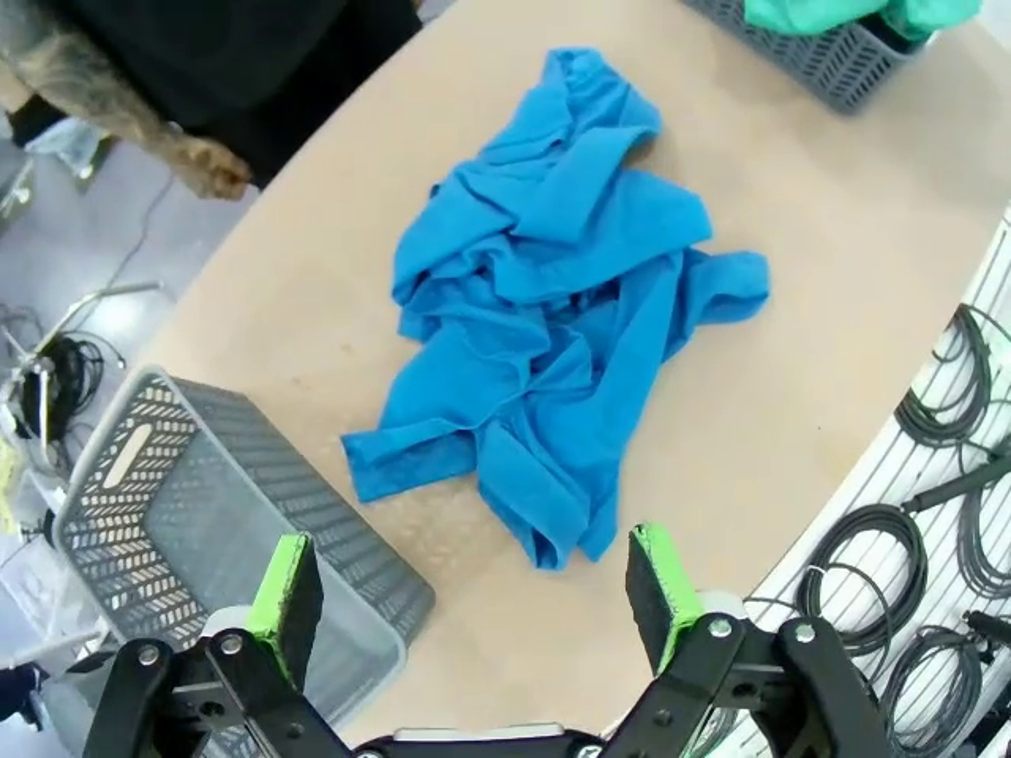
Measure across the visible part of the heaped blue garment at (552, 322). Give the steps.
True size ≈ 21.3 cm
Edge pixels: (408, 231), (651, 385)
Size in pixels = √((651 - 408)² + (385 - 231)²) = 288 px
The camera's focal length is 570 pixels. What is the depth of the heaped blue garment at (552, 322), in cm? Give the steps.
Distance = focal length × true size / size in pixels = 570 × 21.3 / 288 = 42.2 cm
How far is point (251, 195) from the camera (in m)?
1.486
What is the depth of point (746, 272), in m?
0.426
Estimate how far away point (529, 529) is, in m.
0.433
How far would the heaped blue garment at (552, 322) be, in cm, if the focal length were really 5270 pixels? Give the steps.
Distance = focal length × true size / size in pixels = 5270 × 21.3 / 288 = 389.8 cm
